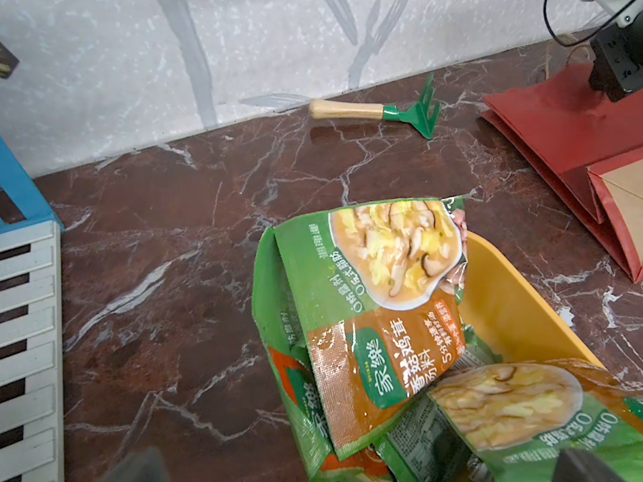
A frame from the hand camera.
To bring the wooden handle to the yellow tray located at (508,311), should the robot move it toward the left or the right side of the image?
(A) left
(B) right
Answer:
B
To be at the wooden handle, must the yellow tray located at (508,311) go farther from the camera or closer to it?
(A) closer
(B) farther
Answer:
B
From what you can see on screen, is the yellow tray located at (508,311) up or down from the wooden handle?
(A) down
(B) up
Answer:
A
